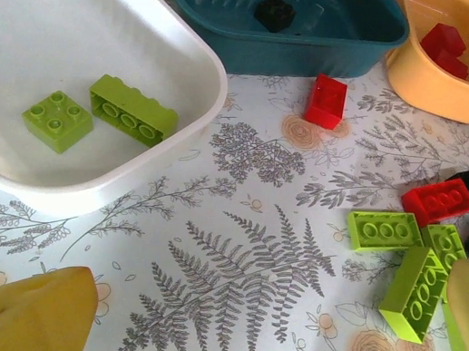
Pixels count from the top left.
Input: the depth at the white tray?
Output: Roughly 31.4 cm from the viewpoint.
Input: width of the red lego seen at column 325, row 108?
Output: Something like 3.3 cm.
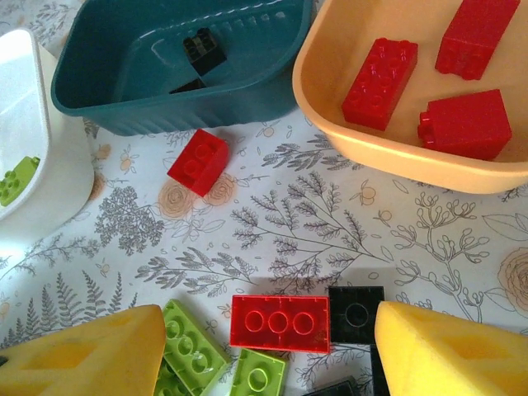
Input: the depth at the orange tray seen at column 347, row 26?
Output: Roughly 23.9 cm from the viewpoint.
